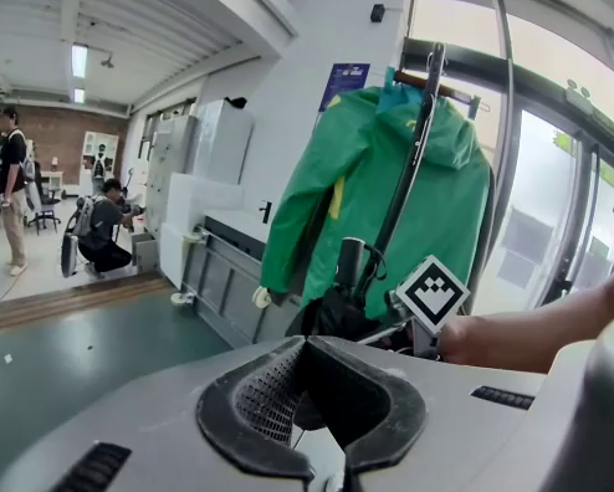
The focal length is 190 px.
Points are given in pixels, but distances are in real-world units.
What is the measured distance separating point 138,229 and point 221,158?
1647 mm

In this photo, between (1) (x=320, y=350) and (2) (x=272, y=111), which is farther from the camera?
(2) (x=272, y=111)

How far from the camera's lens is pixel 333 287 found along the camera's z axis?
0.824ft

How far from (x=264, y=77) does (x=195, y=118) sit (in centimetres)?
78.3

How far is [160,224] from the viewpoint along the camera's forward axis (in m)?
1.688

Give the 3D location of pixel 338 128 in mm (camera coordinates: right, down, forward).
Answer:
(75, -273, 392)

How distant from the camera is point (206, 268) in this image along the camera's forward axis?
1.307 meters

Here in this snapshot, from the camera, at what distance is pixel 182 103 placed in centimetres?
279.1

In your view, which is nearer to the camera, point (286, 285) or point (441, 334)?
point (441, 334)

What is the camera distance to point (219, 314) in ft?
4.038

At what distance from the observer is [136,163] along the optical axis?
330.0 centimetres

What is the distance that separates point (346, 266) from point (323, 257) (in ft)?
0.637

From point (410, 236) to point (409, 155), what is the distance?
0.192 meters

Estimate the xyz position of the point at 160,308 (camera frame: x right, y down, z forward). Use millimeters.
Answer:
(-1195, 521, 1261)

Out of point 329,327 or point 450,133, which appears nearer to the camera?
point 329,327

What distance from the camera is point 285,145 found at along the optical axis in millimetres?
1400

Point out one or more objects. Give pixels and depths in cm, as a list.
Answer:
- umbrella (333, 314): 22.9 cm
- rack (414, 165): 28.3 cm

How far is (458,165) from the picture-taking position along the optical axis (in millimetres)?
341
